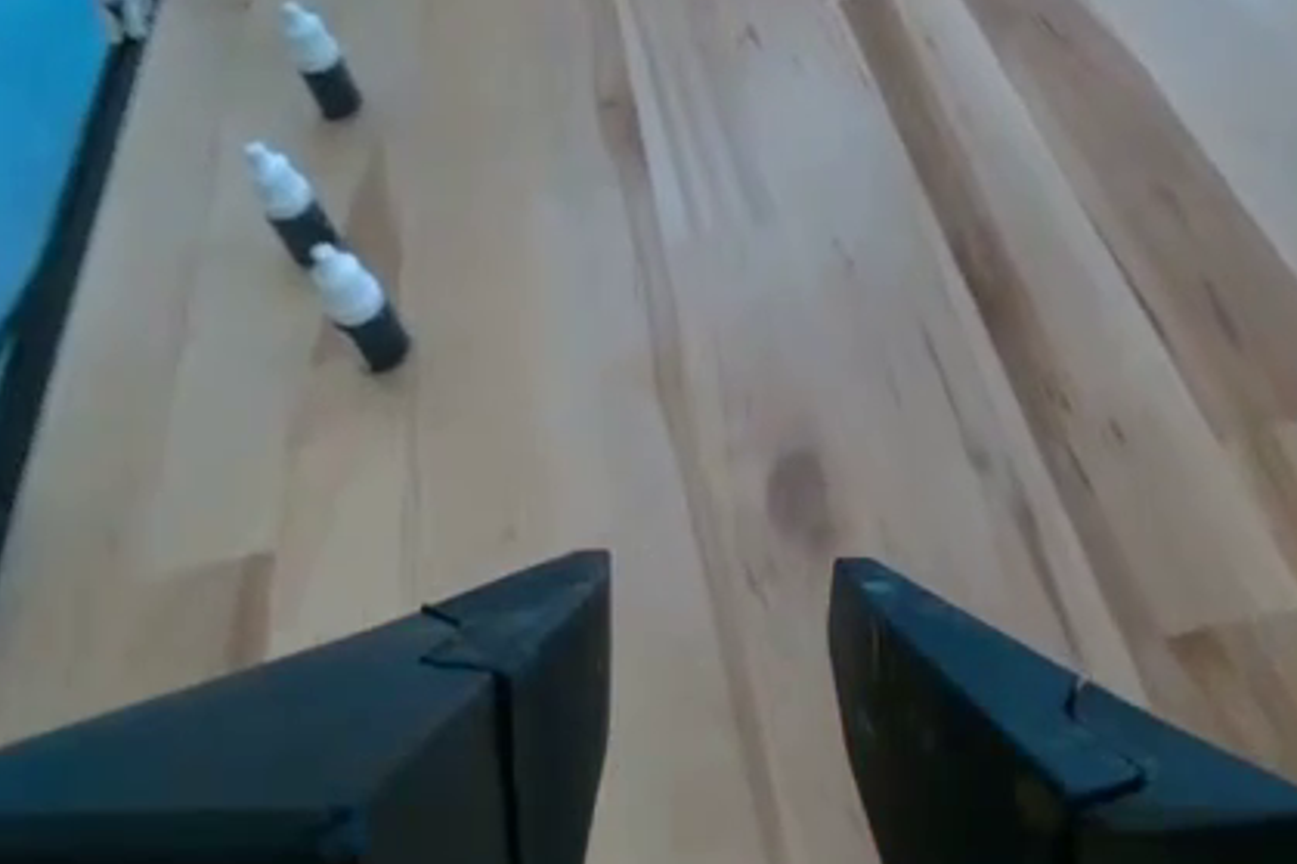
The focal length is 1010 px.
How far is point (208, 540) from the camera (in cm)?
30.7
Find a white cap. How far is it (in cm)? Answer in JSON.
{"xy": [348, 286], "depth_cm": 30.9}
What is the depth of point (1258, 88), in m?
0.335
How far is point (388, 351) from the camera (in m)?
0.328
